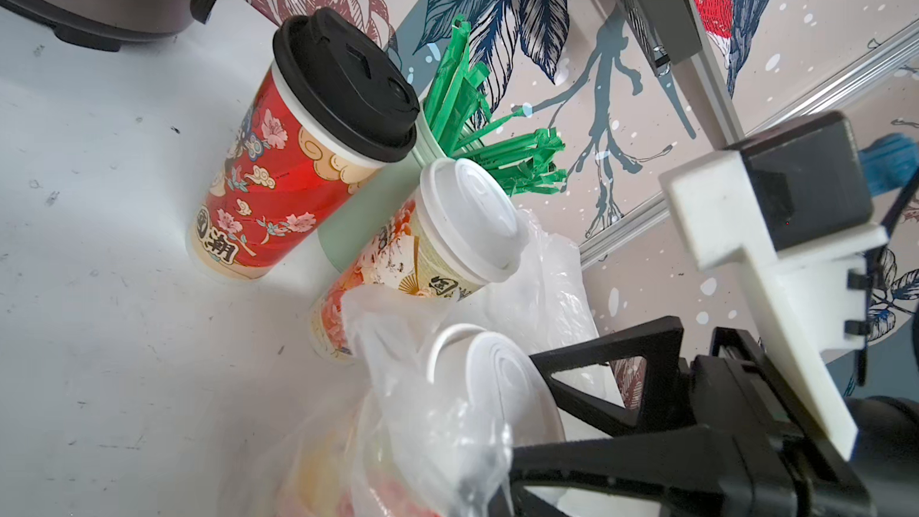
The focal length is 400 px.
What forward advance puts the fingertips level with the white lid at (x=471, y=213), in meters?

0.161

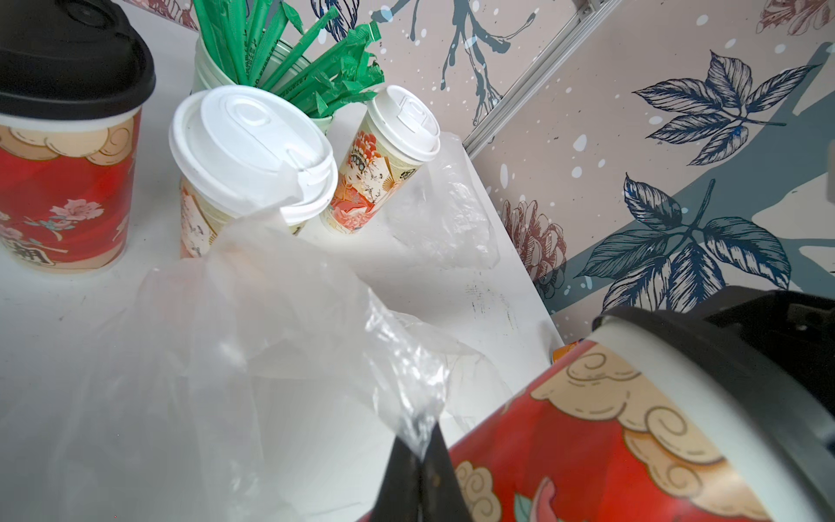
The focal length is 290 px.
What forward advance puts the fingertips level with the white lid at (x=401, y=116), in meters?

0.248

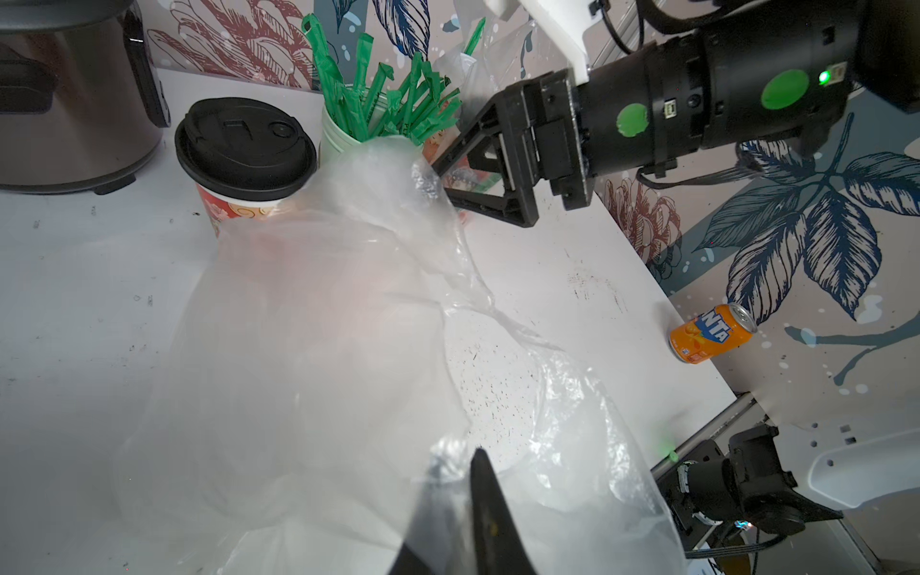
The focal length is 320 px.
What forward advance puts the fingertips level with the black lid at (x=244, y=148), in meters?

0.174

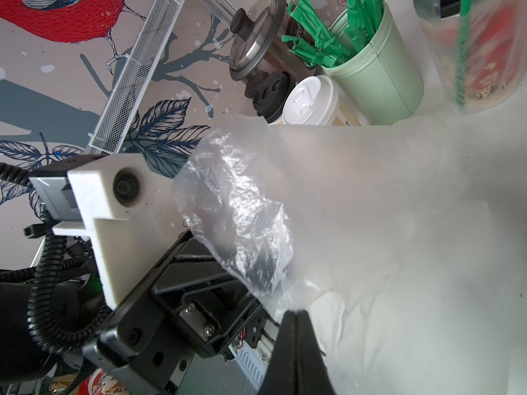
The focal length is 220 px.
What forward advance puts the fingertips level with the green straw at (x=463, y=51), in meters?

0.193

